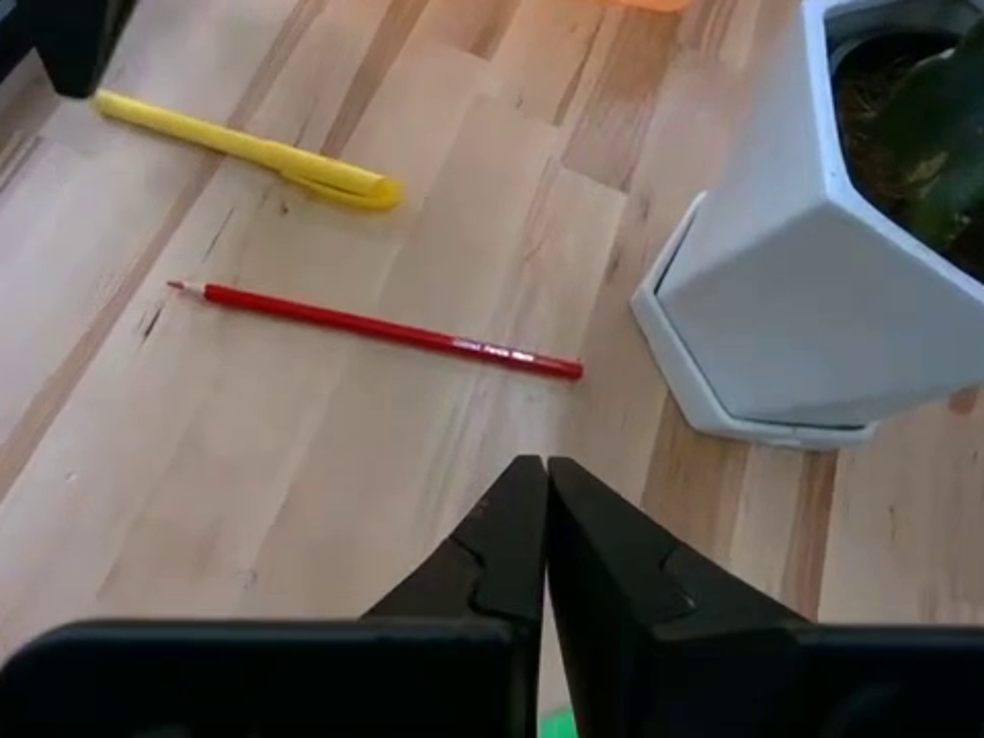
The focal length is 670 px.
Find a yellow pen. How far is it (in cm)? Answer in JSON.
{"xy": [333, 177], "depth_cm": 29.3}
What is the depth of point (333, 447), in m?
0.258
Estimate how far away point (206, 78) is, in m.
0.303
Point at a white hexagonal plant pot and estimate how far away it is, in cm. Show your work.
Pixel: (814, 324)
Edge pixels: (765, 81), (936, 397)
Size in pixels = √((936 - 765)² + (397 - 81)²) = 359 px
Physical size ≈ 11.6 cm
Depth = focal length × physical size / size in pixels = 670 × 11.6 / 359 = 21.6 cm
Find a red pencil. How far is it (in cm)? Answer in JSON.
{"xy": [218, 294], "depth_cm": 26.6}
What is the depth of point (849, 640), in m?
0.036
